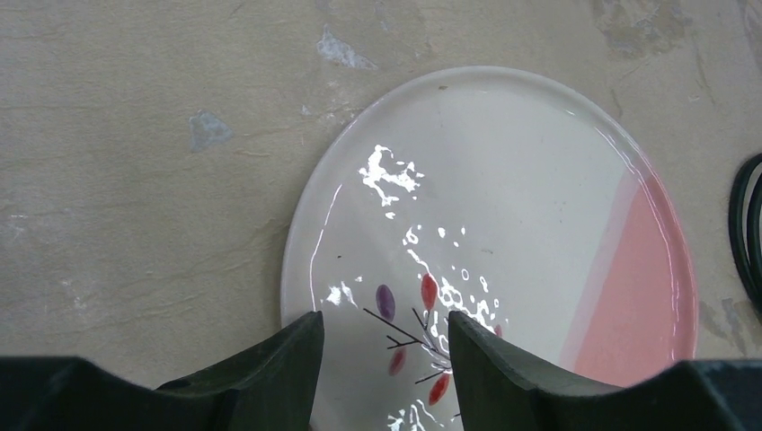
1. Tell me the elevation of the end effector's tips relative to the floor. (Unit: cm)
2.3 cm
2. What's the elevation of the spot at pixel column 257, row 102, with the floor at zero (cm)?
0.0 cm
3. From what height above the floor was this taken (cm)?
16.8 cm
